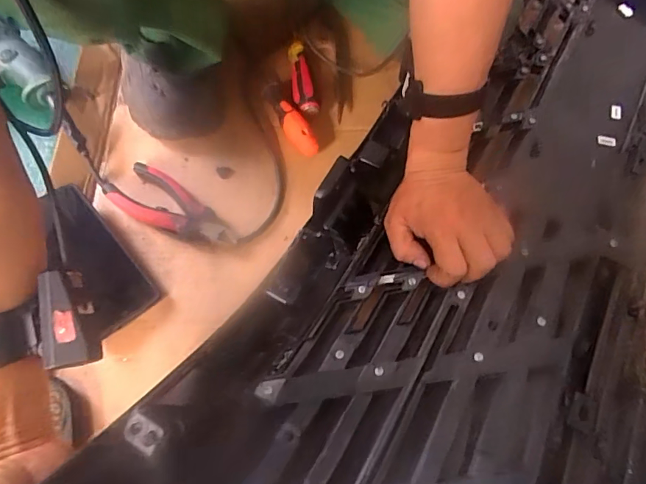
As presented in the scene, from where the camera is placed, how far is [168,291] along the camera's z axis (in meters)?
0.46

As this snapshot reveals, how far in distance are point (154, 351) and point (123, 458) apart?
0.491ft

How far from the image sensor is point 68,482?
0.909 feet

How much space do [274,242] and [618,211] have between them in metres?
0.36

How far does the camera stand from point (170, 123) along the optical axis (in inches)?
20.33

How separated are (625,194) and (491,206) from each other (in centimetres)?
17.5

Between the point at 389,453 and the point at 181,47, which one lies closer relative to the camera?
the point at 389,453

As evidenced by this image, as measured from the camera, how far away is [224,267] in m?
0.48

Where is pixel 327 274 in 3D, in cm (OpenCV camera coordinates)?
(0.5, 3.3, 45.5)

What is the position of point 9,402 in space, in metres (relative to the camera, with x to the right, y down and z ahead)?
(-0.211, 0.109, 0.303)

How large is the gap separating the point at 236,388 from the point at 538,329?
0.857ft

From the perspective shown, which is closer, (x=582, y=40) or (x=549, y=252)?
(x=549, y=252)

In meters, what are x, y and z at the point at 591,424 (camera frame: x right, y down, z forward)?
(0.205, 0.140, 0.344)

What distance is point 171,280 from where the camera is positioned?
18.43 inches

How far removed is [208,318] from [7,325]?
0.598ft

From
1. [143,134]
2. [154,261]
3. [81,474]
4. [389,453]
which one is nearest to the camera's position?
[81,474]

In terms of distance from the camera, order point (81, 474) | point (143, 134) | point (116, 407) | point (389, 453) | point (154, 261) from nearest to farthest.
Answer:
point (81, 474) → point (389, 453) → point (116, 407) → point (154, 261) → point (143, 134)

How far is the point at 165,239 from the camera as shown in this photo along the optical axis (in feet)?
1.59

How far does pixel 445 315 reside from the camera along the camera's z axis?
40.5 centimetres

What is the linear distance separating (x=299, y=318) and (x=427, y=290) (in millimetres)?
123

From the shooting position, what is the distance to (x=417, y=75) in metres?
0.41

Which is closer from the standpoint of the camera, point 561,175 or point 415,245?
point 415,245

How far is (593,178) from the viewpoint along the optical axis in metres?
0.50
